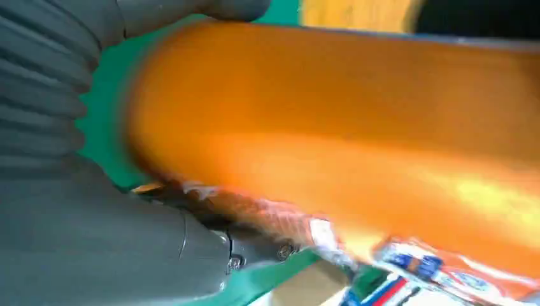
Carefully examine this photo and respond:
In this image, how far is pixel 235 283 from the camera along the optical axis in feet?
2.032

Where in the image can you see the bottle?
(356, 127)
